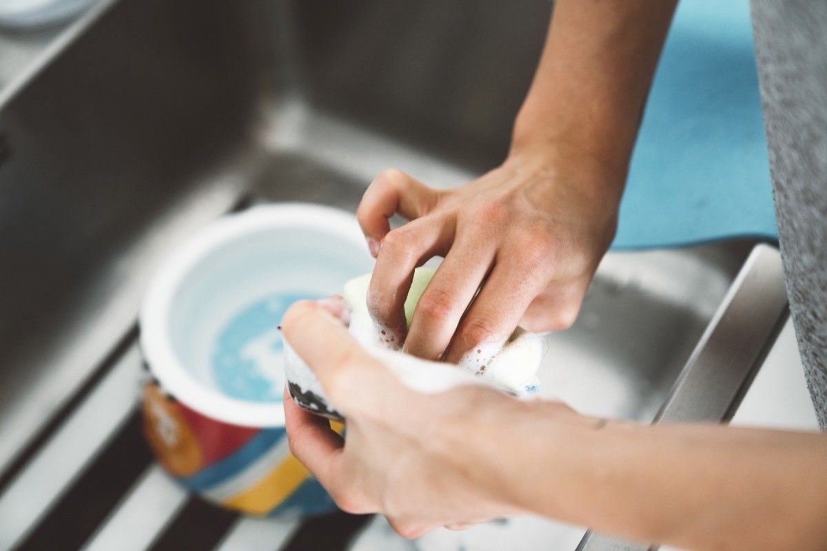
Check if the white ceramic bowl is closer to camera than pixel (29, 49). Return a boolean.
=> false
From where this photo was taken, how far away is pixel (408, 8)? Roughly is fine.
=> 60 cm
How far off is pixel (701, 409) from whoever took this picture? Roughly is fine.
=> 42 cm
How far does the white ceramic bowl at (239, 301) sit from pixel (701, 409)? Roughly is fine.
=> 29 cm
